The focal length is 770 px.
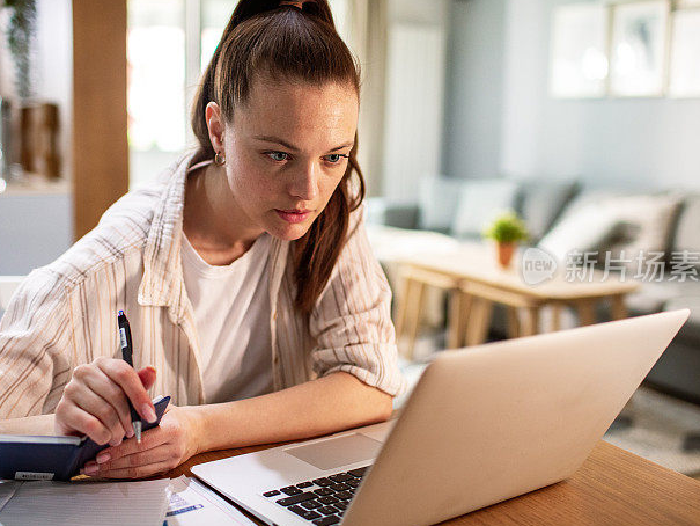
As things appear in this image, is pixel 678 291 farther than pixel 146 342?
Yes

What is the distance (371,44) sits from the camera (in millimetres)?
6059

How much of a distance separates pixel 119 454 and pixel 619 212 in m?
3.87

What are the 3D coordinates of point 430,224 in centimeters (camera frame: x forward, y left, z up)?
(567, -59, 28)

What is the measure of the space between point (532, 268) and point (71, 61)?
236 cm

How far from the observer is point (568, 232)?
4.36 meters

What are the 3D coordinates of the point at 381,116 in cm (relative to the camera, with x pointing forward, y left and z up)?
(622, -25, 118)

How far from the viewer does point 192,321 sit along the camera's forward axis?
3.79ft

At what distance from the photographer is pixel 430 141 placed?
21.5 feet

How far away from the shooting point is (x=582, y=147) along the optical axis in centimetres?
529

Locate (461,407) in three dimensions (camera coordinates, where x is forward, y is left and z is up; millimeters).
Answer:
(669, -96, -125)

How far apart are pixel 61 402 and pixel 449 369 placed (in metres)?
0.43

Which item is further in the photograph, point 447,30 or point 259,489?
point 447,30

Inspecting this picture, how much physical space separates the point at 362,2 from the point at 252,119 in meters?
5.33

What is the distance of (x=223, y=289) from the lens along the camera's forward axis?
122 cm

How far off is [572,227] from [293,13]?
11.7 feet

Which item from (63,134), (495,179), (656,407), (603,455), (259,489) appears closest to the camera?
(259,489)

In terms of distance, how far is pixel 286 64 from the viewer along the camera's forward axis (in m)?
0.99

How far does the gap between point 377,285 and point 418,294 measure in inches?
113

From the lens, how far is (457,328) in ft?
13.0

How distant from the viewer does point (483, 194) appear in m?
5.42

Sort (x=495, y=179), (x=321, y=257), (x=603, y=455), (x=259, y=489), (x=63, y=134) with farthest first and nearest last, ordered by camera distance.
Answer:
1. (x=495, y=179)
2. (x=63, y=134)
3. (x=321, y=257)
4. (x=603, y=455)
5. (x=259, y=489)

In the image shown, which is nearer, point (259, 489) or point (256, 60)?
point (259, 489)
